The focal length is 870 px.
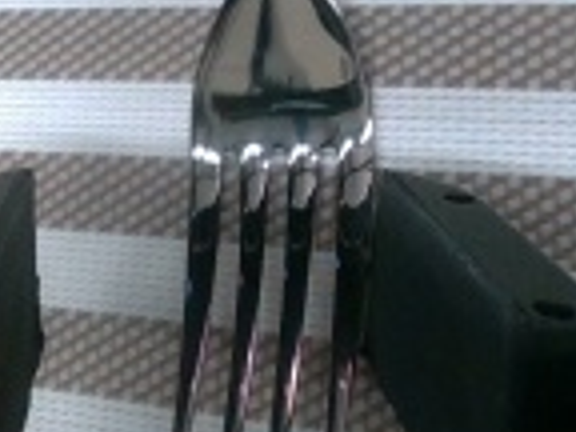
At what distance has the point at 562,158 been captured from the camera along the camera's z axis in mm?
115

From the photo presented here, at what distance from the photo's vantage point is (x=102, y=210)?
0.12 metres

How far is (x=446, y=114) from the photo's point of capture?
0.12 meters

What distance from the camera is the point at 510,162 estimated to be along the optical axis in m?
0.12

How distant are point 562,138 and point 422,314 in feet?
0.13

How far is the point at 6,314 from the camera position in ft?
0.27

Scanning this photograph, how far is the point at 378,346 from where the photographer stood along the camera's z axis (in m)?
0.11

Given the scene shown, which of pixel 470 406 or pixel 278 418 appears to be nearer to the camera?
pixel 470 406

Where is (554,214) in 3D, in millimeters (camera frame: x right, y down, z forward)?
(31, 0, 114)

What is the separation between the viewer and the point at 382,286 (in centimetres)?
9.5

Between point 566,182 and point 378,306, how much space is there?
0.106 feet

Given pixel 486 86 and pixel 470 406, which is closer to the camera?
pixel 470 406

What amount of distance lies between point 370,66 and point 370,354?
0.04 m

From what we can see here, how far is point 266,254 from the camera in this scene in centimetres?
10.2

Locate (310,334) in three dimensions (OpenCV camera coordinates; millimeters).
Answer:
(2, 15, 115)

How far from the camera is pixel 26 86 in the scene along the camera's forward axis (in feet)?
0.42

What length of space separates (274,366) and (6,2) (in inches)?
2.72

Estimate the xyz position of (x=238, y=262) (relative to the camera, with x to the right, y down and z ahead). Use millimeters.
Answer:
(-7, 6, 109)

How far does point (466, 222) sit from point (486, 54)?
0.04 meters

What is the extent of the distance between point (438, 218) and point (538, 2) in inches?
1.80
